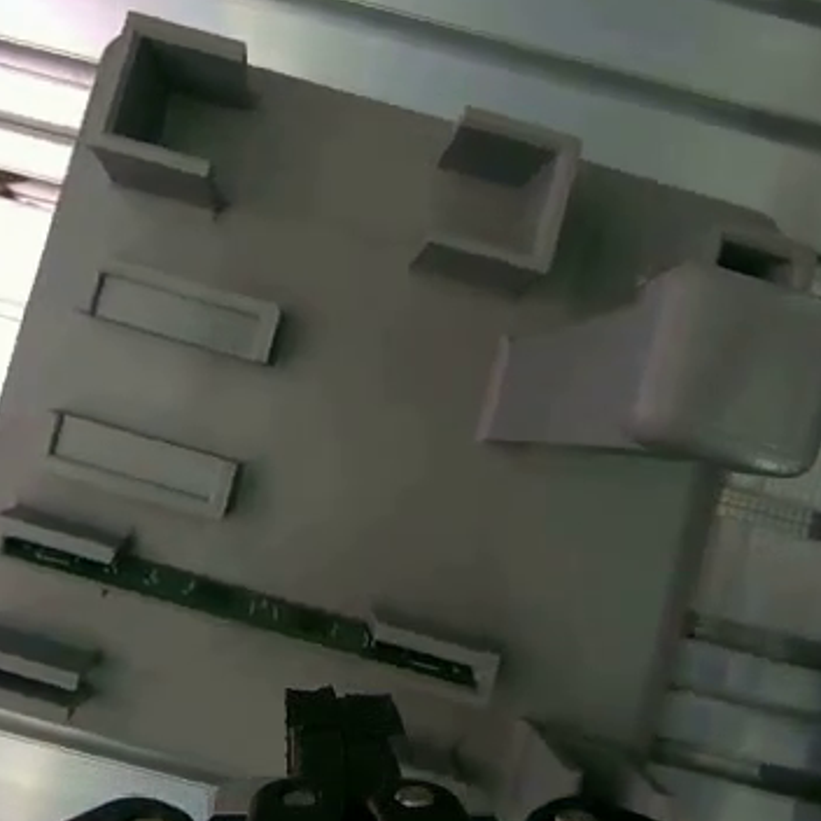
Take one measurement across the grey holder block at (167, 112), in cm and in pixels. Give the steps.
Real size ≈ 4.6 cm
Endpoints: (148, 191), (189, 28)
Apparent size = sqrt((189 - 148)^2 + (191 - 28)^2) = 168 px
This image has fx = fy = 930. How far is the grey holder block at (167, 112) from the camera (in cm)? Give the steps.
Distance = focal length * real size / apparent size = 930 * 4.6 / 168 = 25.5 cm
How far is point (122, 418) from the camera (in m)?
0.277
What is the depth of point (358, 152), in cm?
28.2
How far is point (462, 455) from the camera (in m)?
0.279
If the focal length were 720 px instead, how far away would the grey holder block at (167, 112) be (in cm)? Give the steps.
Distance = focal length * real size / apparent size = 720 * 4.6 / 168 = 19.7 cm
